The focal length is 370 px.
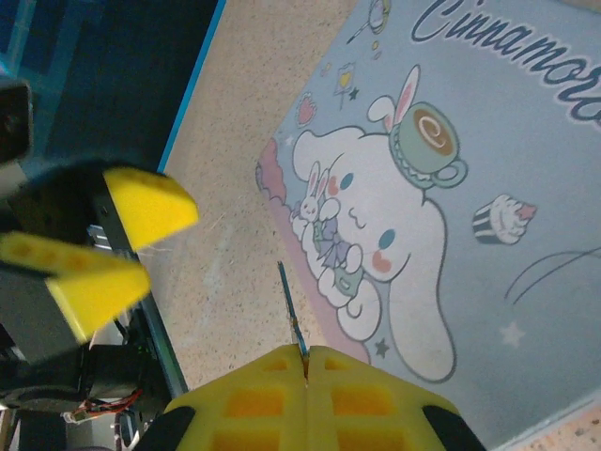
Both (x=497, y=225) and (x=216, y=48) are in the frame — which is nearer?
(x=497, y=225)

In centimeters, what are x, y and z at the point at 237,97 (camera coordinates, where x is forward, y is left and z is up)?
(45.3, 8.0, 16.3)

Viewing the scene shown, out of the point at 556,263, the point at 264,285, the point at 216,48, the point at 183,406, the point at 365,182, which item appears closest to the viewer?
the point at 183,406

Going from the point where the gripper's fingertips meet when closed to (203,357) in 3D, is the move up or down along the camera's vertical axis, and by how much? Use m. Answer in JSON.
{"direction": "down", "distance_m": 0.094}

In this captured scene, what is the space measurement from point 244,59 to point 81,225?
31.7 centimetres

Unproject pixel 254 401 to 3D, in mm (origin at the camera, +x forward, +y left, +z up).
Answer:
(73, 9, -34)

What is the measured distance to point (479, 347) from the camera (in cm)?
9.7

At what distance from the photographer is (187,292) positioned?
0.436m

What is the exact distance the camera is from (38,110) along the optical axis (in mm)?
580

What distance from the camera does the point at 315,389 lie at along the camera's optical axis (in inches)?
2.71

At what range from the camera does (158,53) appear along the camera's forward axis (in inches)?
24.95

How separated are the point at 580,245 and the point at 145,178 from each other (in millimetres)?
229

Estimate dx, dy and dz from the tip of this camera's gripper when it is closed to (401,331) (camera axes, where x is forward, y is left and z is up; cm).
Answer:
(2.4, -3.0, 0.2)

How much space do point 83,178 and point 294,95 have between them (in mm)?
199

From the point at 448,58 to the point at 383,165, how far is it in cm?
4.2

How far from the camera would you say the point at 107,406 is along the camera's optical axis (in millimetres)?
420

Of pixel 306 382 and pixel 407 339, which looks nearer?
pixel 306 382

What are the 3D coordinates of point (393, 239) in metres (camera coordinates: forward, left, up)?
(0.127, -0.032, -0.003)

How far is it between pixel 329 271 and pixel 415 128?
0.207 ft

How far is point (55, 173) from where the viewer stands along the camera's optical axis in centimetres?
22.5

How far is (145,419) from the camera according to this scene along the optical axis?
1.404 ft

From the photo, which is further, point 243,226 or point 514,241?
point 243,226

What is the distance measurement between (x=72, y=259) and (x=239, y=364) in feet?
0.630

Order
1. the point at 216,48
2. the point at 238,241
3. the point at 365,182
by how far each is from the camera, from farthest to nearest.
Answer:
the point at 216,48, the point at 238,241, the point at 365,182

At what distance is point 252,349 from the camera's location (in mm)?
307

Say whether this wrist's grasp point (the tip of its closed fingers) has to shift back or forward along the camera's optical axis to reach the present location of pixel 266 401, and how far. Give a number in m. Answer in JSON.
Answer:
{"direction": "back", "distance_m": 0.021}

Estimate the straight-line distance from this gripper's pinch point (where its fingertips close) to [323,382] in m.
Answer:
0.022
